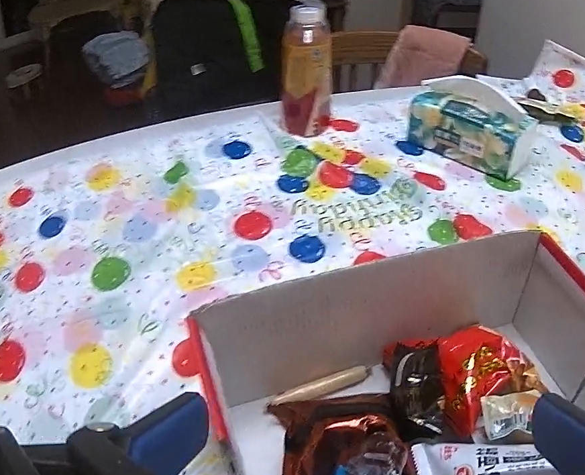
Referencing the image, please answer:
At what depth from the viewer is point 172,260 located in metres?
0.513

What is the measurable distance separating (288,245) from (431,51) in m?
0.751

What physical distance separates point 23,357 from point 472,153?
1.909 ft

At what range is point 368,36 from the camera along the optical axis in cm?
106.6

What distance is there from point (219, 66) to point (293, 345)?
1.867 meters

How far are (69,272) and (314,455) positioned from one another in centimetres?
34.8

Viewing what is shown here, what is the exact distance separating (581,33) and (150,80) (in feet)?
5.725

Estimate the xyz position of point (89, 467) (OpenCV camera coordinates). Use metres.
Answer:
(-0.039, 0.041, 0.080)

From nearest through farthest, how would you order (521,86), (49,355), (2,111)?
(49,355)
(521,86)
(2,111)

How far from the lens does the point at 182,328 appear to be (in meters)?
0.440

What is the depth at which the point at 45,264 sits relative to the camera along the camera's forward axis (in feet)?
1.703

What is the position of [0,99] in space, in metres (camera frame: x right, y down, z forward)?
(-2.063, -0.980, 2.965)

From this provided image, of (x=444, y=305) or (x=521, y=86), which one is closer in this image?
(x=444, y=305)

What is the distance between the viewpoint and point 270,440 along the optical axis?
1.145 feet

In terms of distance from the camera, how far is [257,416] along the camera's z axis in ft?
1.197

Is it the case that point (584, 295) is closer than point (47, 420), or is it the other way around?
point (584, 295)

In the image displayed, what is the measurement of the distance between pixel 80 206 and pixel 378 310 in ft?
1.400

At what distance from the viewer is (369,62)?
110.2 cm

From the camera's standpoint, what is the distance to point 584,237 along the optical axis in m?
0.520

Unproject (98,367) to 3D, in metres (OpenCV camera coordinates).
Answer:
(-0.174, 0.109, 0.407)

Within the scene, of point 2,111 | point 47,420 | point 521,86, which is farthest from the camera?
point 2,111

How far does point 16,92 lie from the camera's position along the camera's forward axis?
290.5 cm

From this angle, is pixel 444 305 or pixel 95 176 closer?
pixel 444 305
